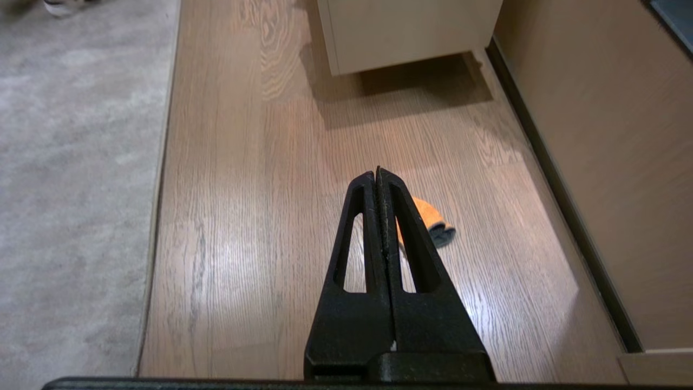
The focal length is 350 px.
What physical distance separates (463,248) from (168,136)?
0.80 m

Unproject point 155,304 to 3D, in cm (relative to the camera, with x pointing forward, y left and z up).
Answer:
(73.3, 39.9, -24.6)

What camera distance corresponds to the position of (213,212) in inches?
32.22

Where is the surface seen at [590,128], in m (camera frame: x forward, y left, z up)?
(0.626, -0.456, 0.112)

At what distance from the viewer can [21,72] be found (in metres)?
1.11

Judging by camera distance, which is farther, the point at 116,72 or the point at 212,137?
the point at 116,72

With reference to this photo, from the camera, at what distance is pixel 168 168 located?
888 millimetres

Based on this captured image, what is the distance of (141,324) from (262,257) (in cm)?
27.8

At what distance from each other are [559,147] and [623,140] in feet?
0.54

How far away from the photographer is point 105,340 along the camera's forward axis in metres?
0.70

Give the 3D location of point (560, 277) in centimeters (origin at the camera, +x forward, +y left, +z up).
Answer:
(65.9, -42.2, -17.0)

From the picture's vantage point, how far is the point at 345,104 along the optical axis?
3.042 ft

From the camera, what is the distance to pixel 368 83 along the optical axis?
3.132 feet

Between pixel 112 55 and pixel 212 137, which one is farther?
pixel 112 55

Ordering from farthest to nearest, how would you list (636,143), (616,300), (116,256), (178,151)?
(178,151)
(116,256)
(616,300)
(636,143)

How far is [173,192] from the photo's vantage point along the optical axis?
85.4 centimetres

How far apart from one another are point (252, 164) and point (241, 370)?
0.46 metres

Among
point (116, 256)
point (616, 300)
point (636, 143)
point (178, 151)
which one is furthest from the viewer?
point (178, 151)

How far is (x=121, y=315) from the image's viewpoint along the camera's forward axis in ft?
2.36

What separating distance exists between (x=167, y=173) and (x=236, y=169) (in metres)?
0.18

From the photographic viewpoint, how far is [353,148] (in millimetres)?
857

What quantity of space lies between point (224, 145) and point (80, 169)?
38.8 cm
